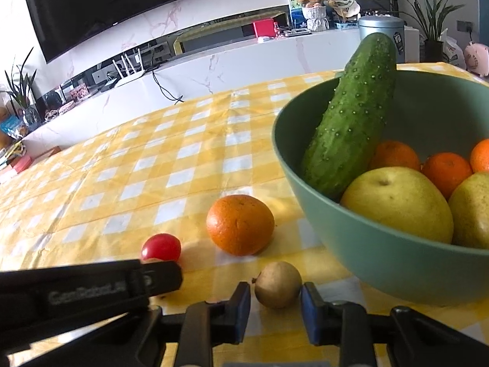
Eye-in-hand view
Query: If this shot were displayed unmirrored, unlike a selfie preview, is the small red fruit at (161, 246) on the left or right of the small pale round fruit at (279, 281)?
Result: left
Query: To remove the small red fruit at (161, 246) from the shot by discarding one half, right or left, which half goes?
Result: left
